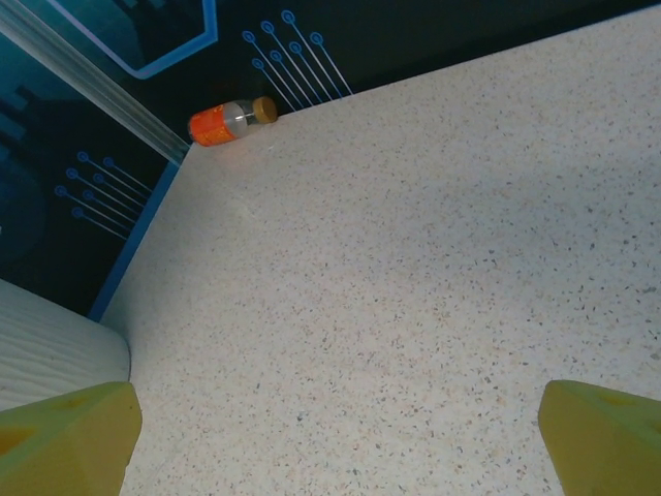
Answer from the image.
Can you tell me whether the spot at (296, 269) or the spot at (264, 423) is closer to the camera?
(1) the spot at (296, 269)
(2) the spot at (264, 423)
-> 2
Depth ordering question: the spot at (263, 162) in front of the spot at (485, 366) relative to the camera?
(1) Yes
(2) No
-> 2
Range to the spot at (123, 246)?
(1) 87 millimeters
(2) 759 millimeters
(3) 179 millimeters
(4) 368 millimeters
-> 2
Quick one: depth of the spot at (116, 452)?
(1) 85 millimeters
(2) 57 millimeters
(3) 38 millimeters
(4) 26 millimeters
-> 1
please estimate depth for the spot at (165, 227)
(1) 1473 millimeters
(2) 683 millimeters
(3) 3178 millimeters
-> 2
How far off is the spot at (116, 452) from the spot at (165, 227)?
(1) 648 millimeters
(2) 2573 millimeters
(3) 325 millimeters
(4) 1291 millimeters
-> 1
